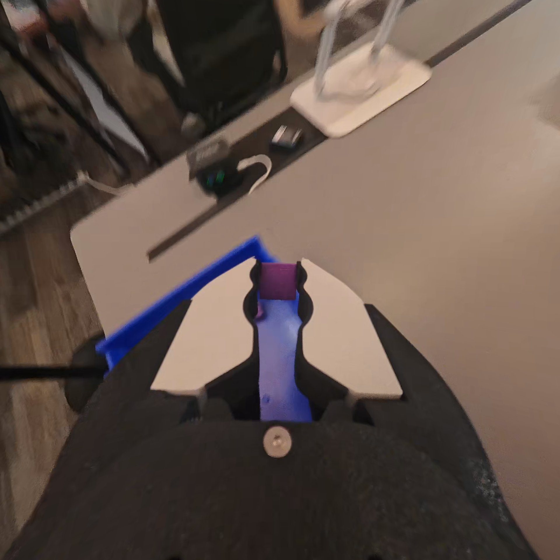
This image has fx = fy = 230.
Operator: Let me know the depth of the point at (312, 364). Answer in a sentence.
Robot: The point at (312, 364) sits about 2.8 in away.
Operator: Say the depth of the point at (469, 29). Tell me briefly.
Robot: Maybe 18.3 in.
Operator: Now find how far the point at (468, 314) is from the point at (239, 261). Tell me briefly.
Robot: Approximately 11.6 in.
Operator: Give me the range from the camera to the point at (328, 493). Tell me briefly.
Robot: Maybe 1.7 in.
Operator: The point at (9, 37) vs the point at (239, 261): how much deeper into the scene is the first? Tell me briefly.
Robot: Roughly 29.8 in farther from the camera.
